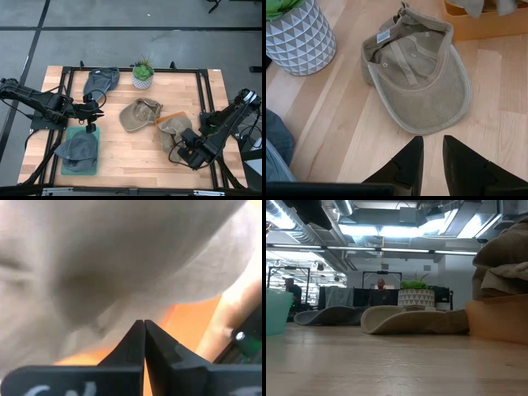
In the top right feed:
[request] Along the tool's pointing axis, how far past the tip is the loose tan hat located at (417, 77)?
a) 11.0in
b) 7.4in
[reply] a) 11.0in
